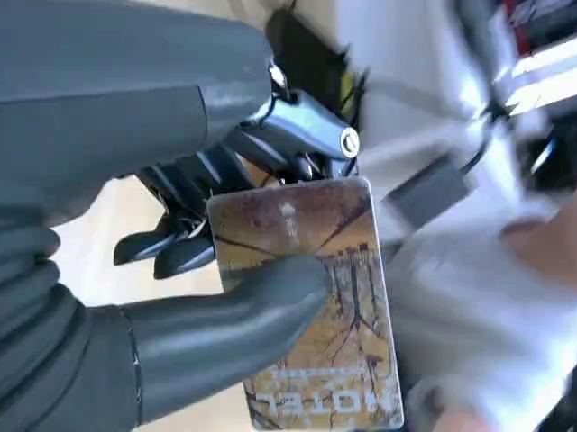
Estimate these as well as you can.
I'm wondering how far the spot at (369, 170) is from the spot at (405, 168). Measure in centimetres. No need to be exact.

4 centimetres.

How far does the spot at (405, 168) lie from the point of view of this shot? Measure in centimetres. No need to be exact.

40 centimetres.

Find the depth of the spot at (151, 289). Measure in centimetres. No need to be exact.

34 centimetres.

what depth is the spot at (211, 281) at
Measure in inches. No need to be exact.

15 inches.

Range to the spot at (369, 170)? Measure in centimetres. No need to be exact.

41 centimetres.

